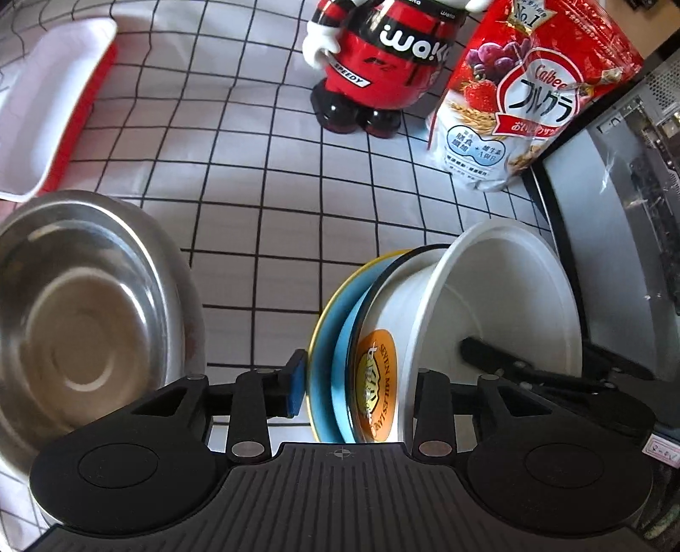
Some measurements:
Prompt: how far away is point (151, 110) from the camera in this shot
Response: 22.8 centimetres

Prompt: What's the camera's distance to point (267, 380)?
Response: 9.6 centimetres

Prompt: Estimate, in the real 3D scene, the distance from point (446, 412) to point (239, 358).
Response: 15.8 centimetres

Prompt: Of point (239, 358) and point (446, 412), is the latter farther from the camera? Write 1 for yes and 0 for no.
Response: 0

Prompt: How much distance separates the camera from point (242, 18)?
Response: 21.1 centimetres

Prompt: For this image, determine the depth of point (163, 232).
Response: 16.1 centimetres

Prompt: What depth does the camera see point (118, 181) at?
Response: 20.1 centimetres

